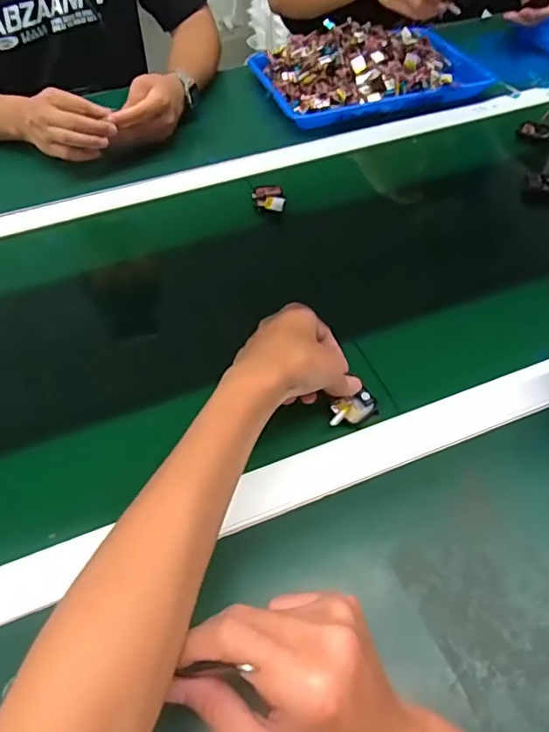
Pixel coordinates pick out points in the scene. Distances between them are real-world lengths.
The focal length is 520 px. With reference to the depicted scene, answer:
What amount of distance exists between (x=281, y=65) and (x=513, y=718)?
85.3 cm

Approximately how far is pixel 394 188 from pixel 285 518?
72.8 cm

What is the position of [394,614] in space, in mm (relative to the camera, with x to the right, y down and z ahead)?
(81, 168, 354)

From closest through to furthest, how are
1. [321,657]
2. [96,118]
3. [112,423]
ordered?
[321,657] < [112,423] < [96,118]

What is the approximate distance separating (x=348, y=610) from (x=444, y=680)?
110mm

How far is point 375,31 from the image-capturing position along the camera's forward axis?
0.812m

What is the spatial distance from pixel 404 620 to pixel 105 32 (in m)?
0.901

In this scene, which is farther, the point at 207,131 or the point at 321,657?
the point at 207,131

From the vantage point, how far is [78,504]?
20.45 inches

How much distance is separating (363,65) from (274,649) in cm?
79.3

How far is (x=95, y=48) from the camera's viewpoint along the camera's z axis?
0.830m

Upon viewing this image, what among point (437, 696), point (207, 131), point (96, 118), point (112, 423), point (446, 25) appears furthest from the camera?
point (446, 25)

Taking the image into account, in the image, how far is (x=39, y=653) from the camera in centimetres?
21.5

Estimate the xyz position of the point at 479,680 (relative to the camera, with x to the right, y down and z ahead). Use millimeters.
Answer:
(128, 196, 327)

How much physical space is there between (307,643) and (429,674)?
132 mm

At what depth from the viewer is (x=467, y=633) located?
1.127 ft

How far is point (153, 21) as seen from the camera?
884 mm

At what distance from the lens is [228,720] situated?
0.261 m

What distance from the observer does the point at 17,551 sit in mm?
467

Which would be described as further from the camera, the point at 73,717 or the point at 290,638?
the point at 290,638

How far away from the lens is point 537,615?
34.8cm

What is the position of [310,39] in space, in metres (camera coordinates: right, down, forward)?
(0.057, -0.517, 0.832)

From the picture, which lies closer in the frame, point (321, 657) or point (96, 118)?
point (321, 657)
